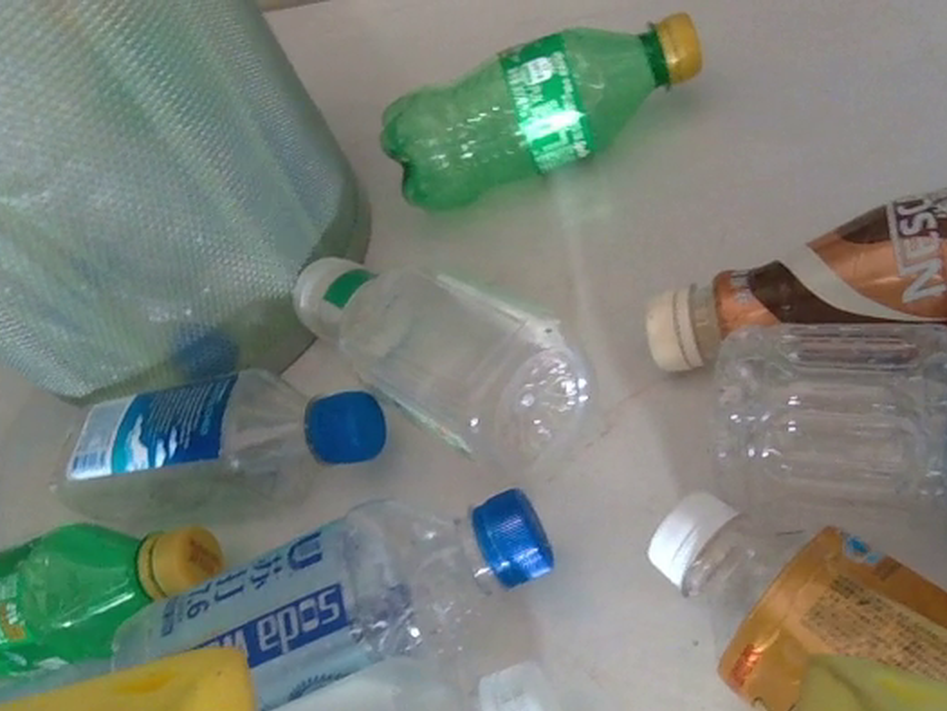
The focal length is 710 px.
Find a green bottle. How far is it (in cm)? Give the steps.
Position in the image: (551, 100)
Edge pixels: (398, 161), (699, 44)
Size in pixels = sqrt((699 - 398)**2 + (161 - 44)**2) = 323 px
True size ~ 15.6 cm
Distance = focal length * true size / size in pixels = 710 * 15.6 / 323 = 34.3 cm
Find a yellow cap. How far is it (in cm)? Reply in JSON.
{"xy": [179, 560], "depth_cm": 28.4}
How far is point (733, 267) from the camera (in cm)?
31.1
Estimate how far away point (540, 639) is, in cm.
26.1
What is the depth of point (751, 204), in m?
0.324
